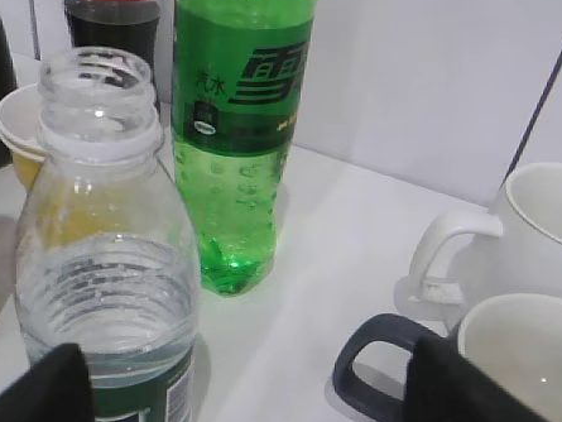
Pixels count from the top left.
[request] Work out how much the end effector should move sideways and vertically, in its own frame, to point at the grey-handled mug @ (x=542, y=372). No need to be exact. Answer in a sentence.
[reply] It's 11cm right and 7cm down.
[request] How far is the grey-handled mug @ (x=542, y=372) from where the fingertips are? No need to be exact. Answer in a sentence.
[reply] I'd put it at 17cm.
